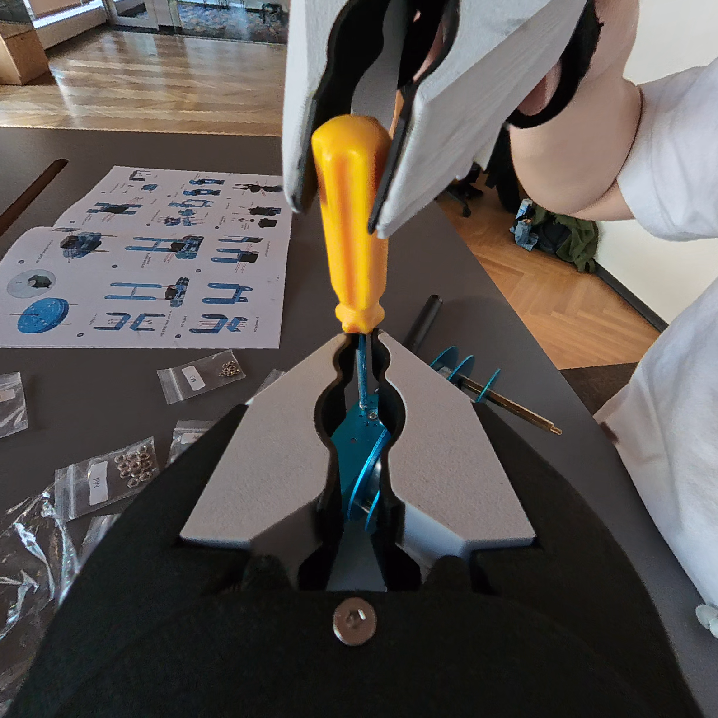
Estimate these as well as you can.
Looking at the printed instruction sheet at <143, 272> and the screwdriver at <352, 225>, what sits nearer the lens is the screwdriver.
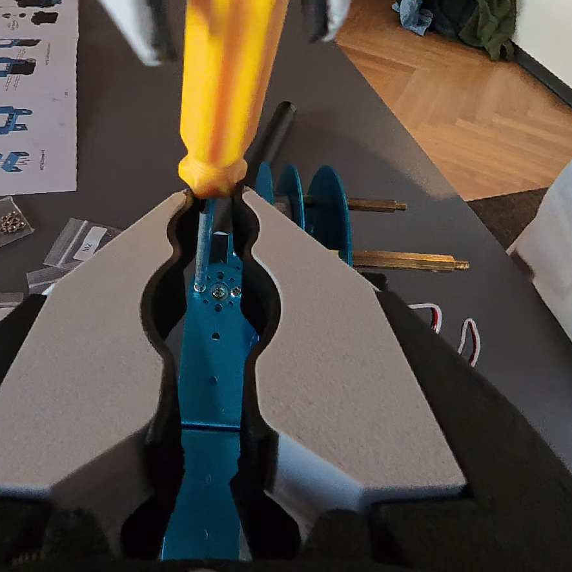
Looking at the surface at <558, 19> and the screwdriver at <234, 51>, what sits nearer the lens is the screwdriver at <234, 51>.
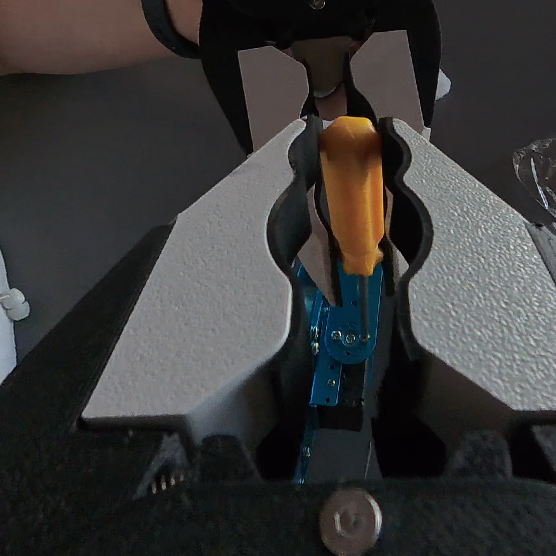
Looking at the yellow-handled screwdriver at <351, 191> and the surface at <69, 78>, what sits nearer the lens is the yellow-handled screwdriver at <351, 191>.
